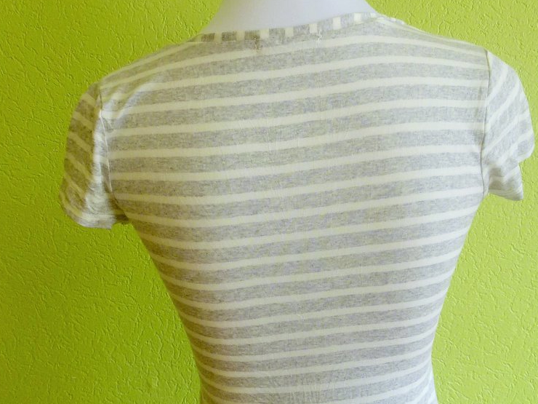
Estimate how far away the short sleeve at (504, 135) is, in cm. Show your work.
Opposite edges: (511, 67), (504, 199)
Actual size: about 13.1 cm
Size in pixels = sqrt((511 - 504)^2 + (199 - 67)^2) = 132 px
Focal length: about 700 px
Depth = focal length * actual size / size in pixels = 700 * 13.1 / 132 = 69.5 cm
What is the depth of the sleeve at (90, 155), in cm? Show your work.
Opposite edges: (84, 93), (108, 228)
Actual size: about 13.7 cm
Size in pixels = sqrt((108 - 84)^2 + (228 - 93)^2) = 137 px
Depth = focal length * actual size / size in pixels = 700 * 13.7 / 137 = 70.0 cm
